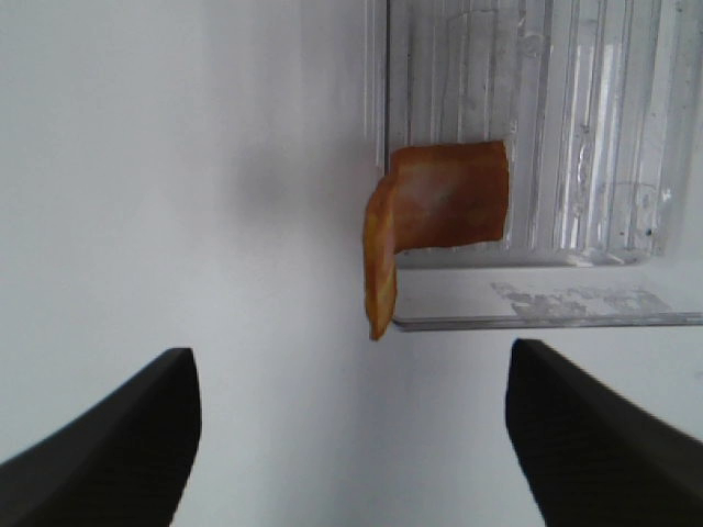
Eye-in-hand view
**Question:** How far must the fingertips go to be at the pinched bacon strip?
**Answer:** The straight-line distance between the gripper tips and the pinched bacon strip is 12.4 cm.

